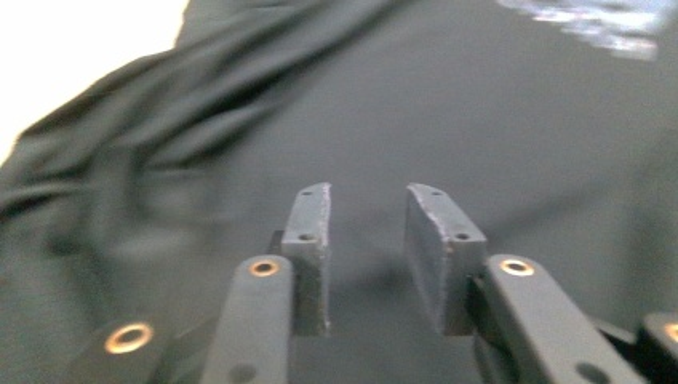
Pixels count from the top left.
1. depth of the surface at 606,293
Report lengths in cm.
15 cm
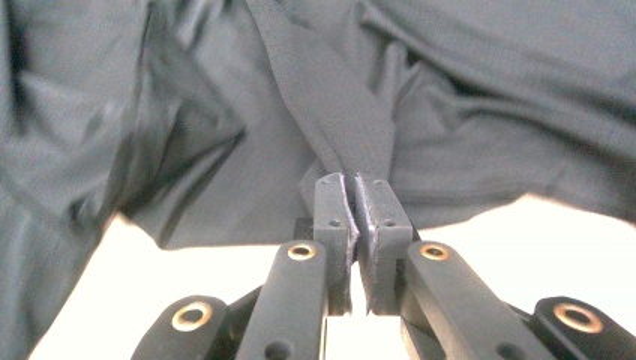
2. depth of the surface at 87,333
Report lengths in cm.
10 cm
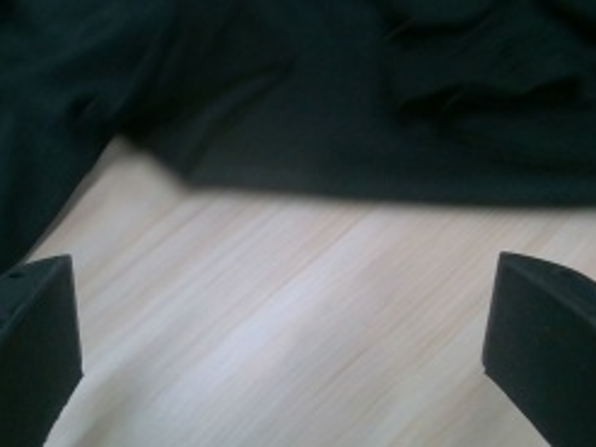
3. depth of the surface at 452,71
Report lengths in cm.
19 cm
